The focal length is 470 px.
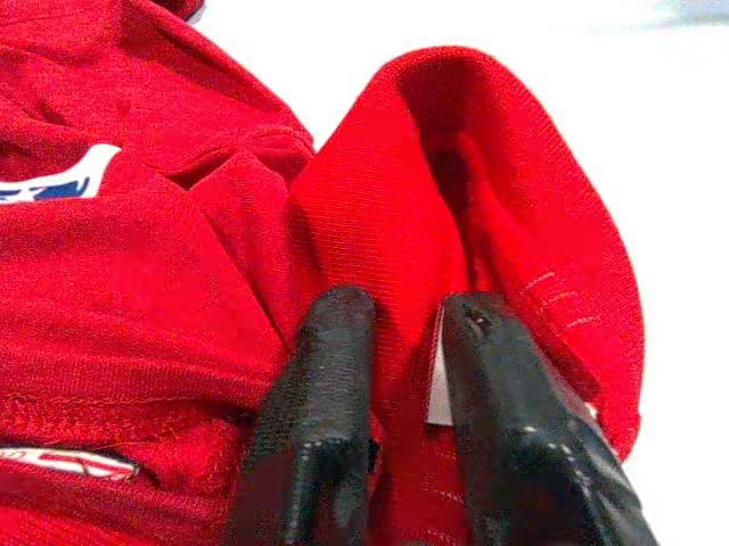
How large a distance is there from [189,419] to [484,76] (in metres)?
0.097

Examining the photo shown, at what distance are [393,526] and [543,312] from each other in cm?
5.2

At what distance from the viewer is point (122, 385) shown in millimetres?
89

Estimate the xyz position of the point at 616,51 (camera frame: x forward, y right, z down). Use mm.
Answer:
(183, 100, -90)

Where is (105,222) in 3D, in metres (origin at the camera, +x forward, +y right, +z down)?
(0.104, -0.059, -0.012)

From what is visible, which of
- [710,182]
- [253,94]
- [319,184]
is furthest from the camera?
[253,94]

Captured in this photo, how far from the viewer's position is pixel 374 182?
0.103 m

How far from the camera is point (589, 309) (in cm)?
9.1

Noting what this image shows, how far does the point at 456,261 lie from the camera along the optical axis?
0.113 metres

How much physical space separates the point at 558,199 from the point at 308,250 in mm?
57

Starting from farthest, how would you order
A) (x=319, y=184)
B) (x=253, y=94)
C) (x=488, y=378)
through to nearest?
(x=253, y=94)
(x=319, y=184)
(x=488, y=378)

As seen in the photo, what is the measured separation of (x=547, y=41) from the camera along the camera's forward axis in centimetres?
19.0

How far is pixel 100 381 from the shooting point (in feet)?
0.292

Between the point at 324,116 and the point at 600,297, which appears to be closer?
the point at 600,297

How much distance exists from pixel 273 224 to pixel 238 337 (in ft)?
0.093

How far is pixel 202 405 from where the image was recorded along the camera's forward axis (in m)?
0.094

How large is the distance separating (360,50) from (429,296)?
0.140 m

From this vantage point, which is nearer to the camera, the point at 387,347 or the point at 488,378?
the point at 488,378

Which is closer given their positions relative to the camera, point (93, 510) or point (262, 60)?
point (93, 510)

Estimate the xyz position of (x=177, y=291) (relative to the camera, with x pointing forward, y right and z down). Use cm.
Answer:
(10.3, -4.2, 0.4)

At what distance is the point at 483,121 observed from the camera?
10.9cm

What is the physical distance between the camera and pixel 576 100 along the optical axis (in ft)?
0.558

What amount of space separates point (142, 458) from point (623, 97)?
0.622 feet
